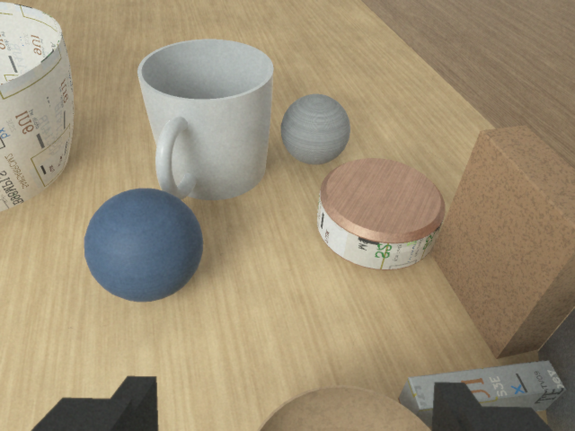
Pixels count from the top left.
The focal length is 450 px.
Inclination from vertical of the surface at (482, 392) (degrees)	90
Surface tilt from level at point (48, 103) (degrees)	83
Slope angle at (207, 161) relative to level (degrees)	86
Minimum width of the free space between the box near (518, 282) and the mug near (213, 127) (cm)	14
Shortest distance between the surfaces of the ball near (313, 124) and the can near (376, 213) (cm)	2
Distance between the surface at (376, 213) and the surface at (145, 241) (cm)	14
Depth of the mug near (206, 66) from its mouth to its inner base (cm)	8
